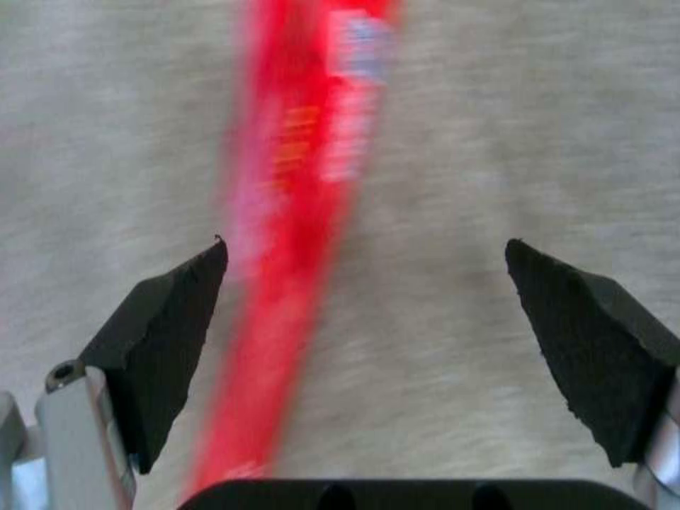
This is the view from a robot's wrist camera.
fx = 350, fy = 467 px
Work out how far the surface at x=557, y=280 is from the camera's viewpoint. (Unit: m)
Estimated at 0.10 m.
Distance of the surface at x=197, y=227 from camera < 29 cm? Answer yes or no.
yes
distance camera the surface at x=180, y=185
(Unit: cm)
Roughly 22 cm.
